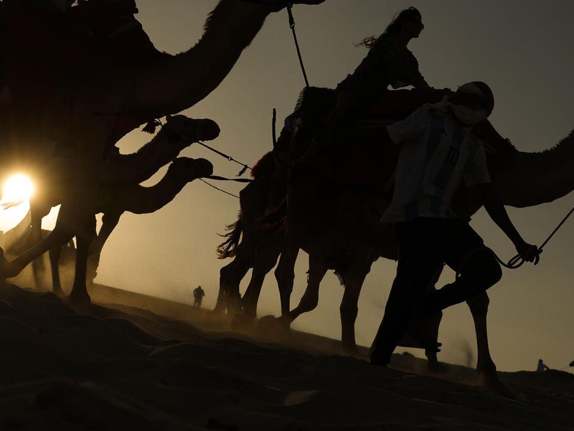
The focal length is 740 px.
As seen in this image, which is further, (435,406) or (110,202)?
(110,202)

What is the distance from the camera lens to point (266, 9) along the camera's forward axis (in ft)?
19.0

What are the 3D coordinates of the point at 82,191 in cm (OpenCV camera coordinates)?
(-158, -19, 614)

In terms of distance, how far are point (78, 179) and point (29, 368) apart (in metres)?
3.94

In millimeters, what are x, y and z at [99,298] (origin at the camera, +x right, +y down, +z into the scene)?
(-2349, 1054, 9945)

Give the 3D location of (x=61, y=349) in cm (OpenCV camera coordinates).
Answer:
(-78, 47, 277)

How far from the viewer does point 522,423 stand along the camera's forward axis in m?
2.88

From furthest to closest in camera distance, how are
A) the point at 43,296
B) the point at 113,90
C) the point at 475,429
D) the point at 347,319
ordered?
the point at 347,319 → the point at 113,90 → the point at 43,296 → the point at 475,429

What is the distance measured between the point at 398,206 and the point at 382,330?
762 mm

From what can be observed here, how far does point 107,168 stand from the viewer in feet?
32.9

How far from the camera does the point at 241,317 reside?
27.0 feet

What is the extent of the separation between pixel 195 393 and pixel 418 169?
2638 millimetres

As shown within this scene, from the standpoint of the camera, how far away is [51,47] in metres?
6.21

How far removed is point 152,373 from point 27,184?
5.09 meters

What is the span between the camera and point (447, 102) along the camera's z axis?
4670 mm

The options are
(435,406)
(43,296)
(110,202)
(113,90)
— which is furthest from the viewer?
(110,202)

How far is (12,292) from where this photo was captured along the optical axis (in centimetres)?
515

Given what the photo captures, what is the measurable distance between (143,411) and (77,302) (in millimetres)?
4108

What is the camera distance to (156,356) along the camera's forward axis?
9.46 feet

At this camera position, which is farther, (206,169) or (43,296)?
(206,169)

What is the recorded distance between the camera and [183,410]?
204 cm

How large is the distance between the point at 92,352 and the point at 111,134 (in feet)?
15.6

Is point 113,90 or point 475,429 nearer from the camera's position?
point 475,429
